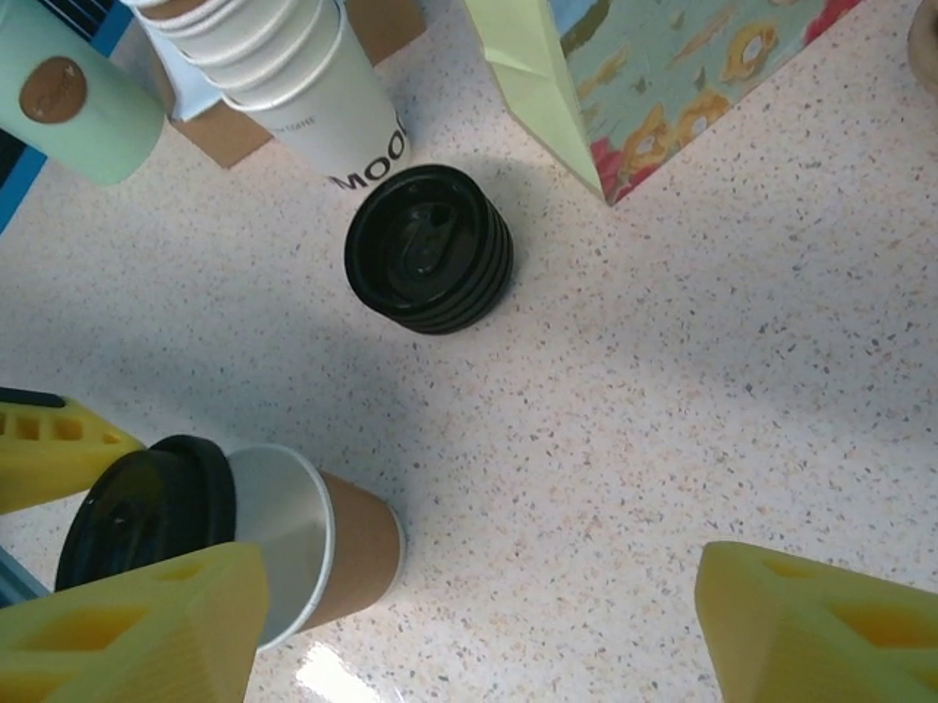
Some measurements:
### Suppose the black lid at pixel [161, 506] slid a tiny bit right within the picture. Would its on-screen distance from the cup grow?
no

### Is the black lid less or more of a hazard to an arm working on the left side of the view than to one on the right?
more

